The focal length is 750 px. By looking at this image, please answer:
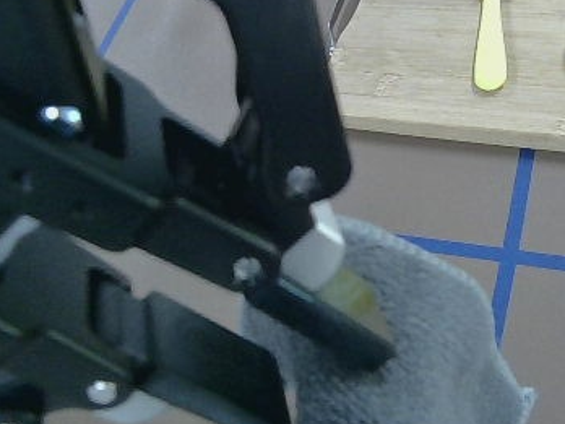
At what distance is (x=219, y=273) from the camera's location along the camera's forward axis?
13.3 centimetres

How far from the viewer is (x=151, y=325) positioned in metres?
0.15

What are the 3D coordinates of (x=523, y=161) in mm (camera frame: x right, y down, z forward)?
(161, -34, 496)

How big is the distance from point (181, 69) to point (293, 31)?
1.831ft

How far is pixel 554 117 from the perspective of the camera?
0.49m

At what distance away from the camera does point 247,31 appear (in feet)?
0.35

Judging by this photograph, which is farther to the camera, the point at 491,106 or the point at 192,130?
the point at 491,106

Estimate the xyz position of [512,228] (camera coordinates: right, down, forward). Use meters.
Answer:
(0.146, 0.010, 0.474)

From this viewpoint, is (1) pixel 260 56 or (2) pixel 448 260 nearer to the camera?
(1) pixel 260 56

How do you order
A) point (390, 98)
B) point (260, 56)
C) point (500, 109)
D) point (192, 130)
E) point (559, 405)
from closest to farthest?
point (260, 56), point (192, 130), point (559, 405), point (500, 109), point (390, 98)

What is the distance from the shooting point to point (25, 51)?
0.339 ft

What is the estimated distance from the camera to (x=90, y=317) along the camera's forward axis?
0.14m

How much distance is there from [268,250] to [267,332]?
53mm

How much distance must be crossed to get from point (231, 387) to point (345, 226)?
49mm

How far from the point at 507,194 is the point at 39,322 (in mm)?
406

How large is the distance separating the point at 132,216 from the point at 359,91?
0.45m

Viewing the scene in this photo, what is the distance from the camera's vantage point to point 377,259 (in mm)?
177

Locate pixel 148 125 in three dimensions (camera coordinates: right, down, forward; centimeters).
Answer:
(-2.2, -1.5, 12.7)

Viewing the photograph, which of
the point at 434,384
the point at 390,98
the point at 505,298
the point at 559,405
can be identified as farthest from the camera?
the point at 390,98

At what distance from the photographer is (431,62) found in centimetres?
54.9

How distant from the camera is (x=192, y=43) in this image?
2.177 feet
